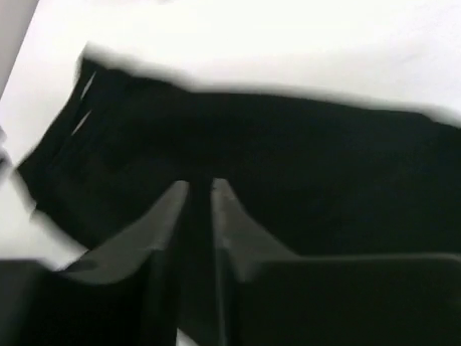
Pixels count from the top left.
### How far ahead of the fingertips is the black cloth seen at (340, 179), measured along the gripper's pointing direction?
11.0 cm in the pointing direction.

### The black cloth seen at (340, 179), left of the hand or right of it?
Right.

